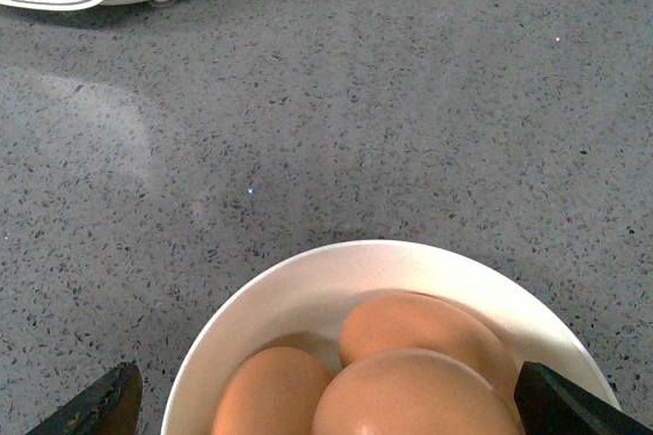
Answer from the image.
Q1. How far away from the fingertips is the round white bowl at column 296, row 304, in mm?
A1. 43 mm.

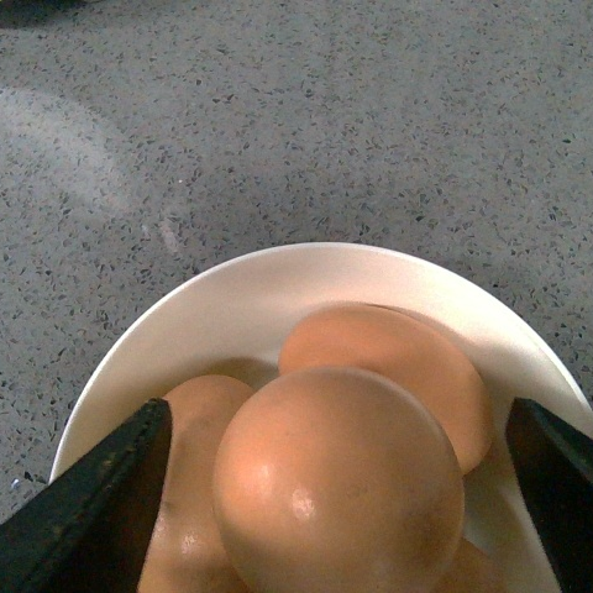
Q2. How far away from the fingertips is the round white bowl at column 225, row 321, in mm?
A2. 40 mm.

